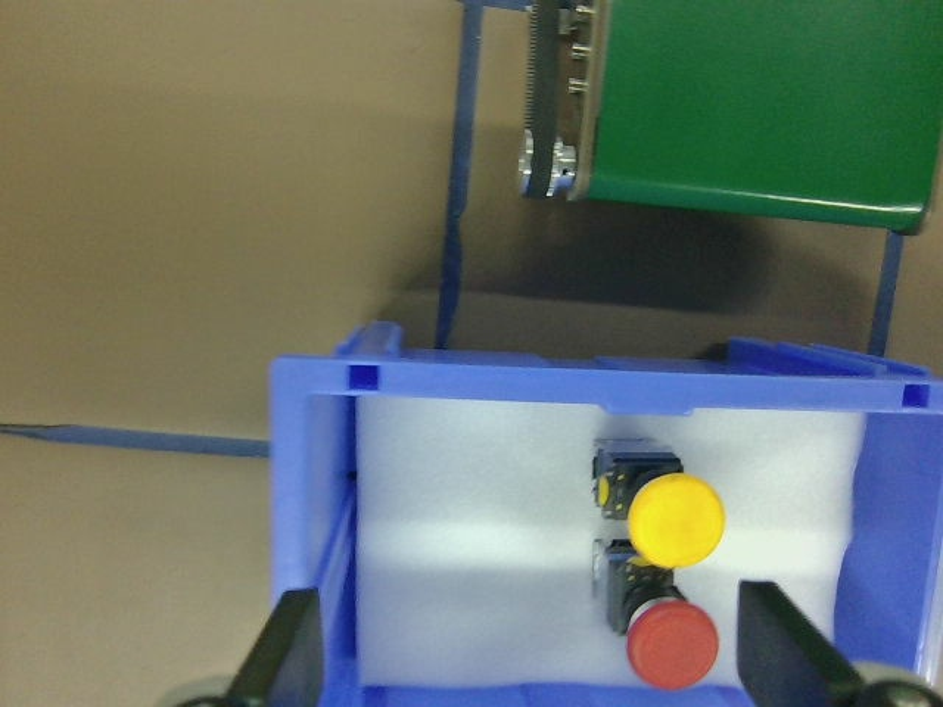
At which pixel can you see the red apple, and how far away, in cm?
I can't answer that: there isn't a red apple in the photo.
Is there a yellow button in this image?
Yes.
